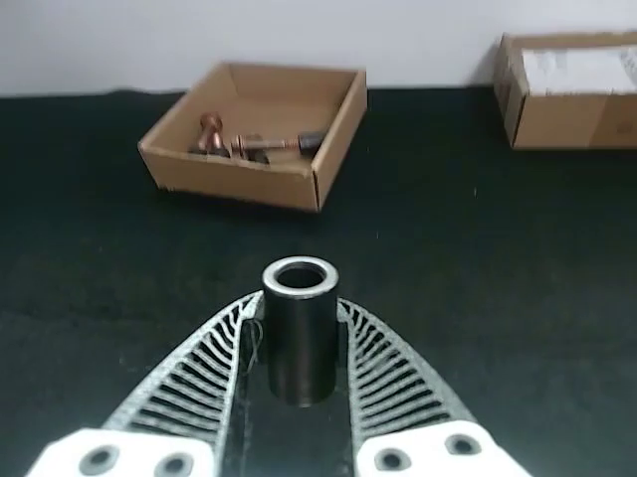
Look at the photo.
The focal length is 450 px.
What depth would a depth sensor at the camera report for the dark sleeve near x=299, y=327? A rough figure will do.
Around 114 millimetres
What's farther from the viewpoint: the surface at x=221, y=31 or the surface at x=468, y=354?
The surface at x=221, y=31
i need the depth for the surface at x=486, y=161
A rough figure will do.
Around 376 millimetres
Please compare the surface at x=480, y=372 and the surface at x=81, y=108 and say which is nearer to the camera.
The surface at x=480, y=372
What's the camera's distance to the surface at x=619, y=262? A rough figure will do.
Around 289 millimetres
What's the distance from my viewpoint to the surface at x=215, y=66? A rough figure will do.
Around 458 millimetres
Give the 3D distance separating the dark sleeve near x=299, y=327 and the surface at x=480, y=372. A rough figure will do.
Around 169 millimetres
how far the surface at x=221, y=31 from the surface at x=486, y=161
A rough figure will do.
Around 293 millimetres
